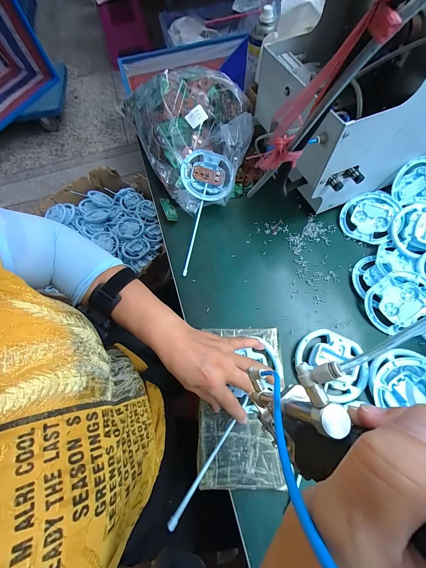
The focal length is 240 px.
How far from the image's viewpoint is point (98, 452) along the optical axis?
0.20 meters

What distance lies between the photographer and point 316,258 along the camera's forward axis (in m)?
0.46

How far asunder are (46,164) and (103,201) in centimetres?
103.2

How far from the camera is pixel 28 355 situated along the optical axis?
18.8cm

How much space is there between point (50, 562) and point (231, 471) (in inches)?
8.64

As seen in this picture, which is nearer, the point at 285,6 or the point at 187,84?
the point at 285,6

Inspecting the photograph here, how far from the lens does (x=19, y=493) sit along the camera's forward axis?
148mm

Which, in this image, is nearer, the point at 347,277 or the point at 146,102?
the point at 347,277

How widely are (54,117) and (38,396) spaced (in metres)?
2.10

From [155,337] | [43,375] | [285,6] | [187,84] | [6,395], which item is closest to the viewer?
[6,395]

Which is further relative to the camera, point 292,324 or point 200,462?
point 292,324

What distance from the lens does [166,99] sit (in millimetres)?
475

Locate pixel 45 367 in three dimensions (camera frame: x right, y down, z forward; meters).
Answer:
(-0.130, 0.065, 0.188)

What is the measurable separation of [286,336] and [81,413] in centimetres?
30.4

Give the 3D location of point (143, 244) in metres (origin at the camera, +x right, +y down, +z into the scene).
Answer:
(-0.264, -0.150, 0.932)

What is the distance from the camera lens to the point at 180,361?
30.2 centimetres

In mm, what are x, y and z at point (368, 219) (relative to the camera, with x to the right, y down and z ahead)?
(301, -124, 472)

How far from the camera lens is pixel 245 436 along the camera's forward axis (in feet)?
1.07

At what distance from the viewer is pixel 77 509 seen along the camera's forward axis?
16.3 cm

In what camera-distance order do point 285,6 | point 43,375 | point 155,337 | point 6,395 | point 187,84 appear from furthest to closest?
point 187,84 > point 285,6 > point 155,337 > point 43,375 > point 6,395

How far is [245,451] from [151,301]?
232 mm

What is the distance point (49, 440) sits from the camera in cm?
17.2

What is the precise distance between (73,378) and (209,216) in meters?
0.39
